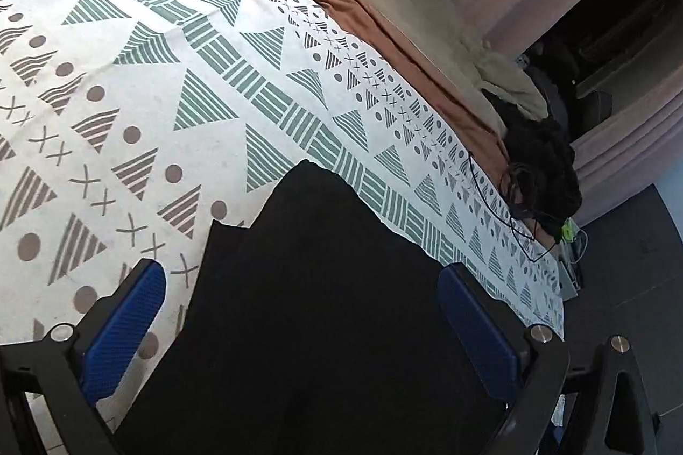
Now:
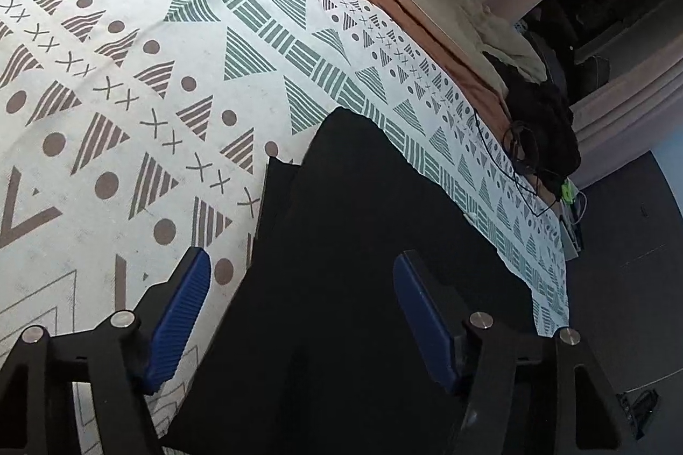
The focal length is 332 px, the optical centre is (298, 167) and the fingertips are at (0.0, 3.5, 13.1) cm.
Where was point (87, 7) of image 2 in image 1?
[39, 47]
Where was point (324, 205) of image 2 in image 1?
[271, 275]
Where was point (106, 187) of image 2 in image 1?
[28, 249]
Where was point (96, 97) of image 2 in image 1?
[30, 149]
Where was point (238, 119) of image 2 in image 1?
[184, 175]
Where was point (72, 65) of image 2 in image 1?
[14, 111]
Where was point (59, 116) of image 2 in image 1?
out of view
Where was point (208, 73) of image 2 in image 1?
[156, 122]
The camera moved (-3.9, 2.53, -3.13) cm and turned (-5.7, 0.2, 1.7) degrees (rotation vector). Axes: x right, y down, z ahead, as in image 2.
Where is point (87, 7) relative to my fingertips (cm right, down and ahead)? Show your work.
Match in image 1: (39, 47)
Lens distortion: too large to triangulate
Depth ≈ 22.2 cm
Right of the camera ≈ -18.4 cm
Down from the camera ≈ -14.0 cm
Offset = (right, down, depth) - fingertips = (-18.4, -14.0, 22.2) - (0.0, 3.5, 13.1) = (-18.4, -17.5, 9.1) cm
Between the fingers? no
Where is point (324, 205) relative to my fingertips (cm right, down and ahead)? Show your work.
Match in image 1: (271, 275)
Lens distortion: small
With the camera's turn undone = (271, 275) rotated by (5.7, -0.2, -1.7) degrees = (273, 240)
Parallax in x = 273 - 324 = -51 px
Pixels from centre = 273 - 298 = -25 px
Depth = (focal length * move right - pixels from centre * move ahead) / parallax = (332 * (-3.9) - (-25) * (-3.13)) / (-51) = (-1294.8 - 78.25) / (-51) = -1373.05 / (-51) = 26.9 cm
Right of the camera = (x - centre x) * depth / focal length = (324 - 298) * 26.9 / 332 = 2.1 cm
Down from the camera = (y - centre y) * depth / focal length = (205 - 167) * 26.9 / 332 = 3.1 cm
Offset = (right, down, depth) - fingertips = (2.1, 3.1, 26.9) - (0.0, 3.5, 13.1) = (2.1, -0.4, 13.8) cm
Between the fingers? no
